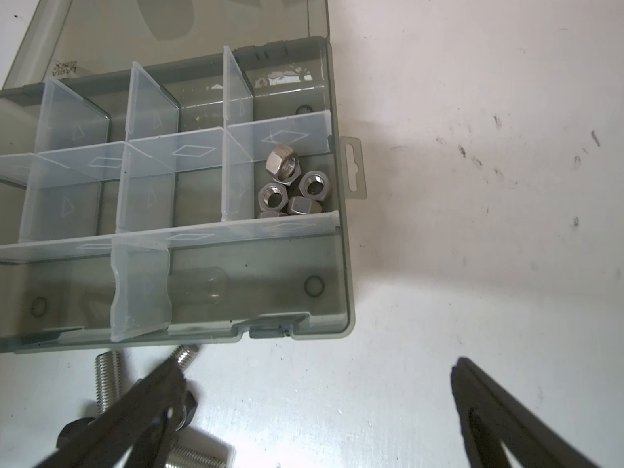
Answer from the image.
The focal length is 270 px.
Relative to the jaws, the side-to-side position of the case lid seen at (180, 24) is 0.144 m to the left.
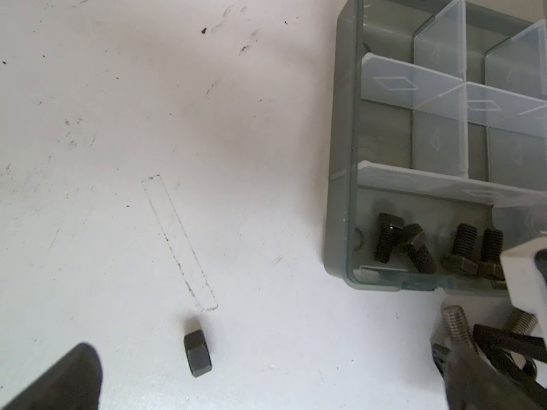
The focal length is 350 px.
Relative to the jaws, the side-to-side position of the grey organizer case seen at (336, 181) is 0.043 m to the right.
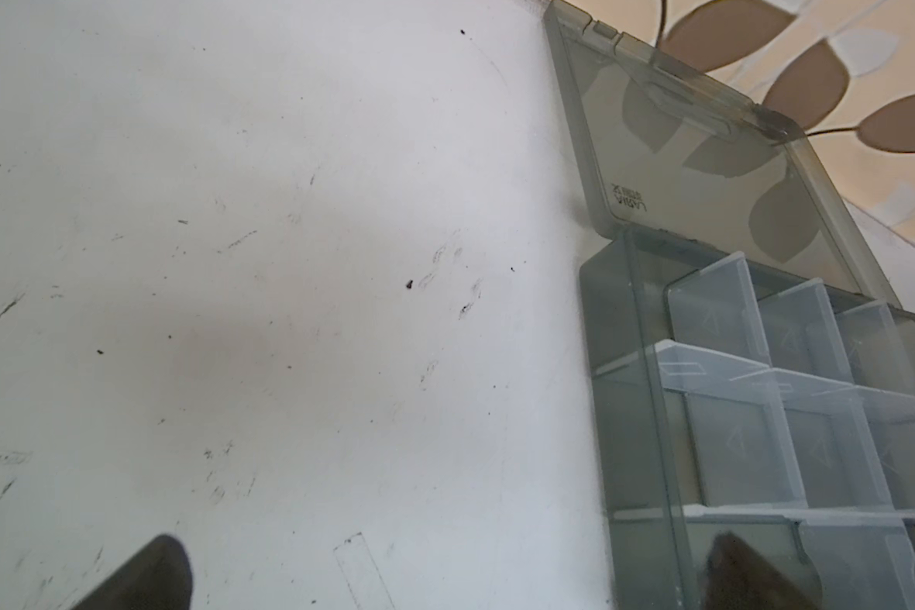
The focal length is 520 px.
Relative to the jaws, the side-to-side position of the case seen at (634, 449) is 0.086 m to the right.
